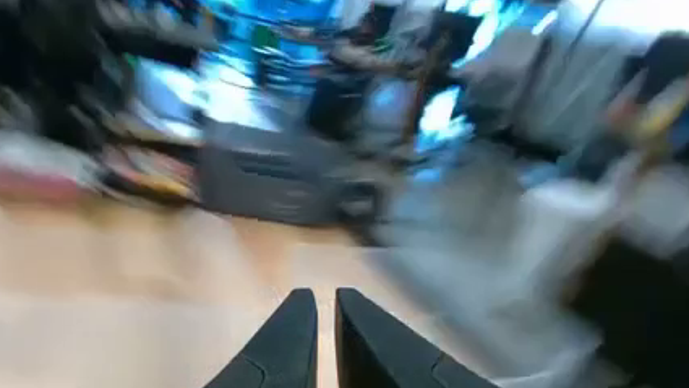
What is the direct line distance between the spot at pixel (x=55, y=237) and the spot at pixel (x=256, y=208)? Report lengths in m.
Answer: ~0.24 meters
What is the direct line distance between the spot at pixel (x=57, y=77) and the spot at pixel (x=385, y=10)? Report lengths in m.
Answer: ~2.73 meters
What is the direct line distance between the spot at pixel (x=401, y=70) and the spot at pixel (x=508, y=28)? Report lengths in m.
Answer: ~0.61 meters
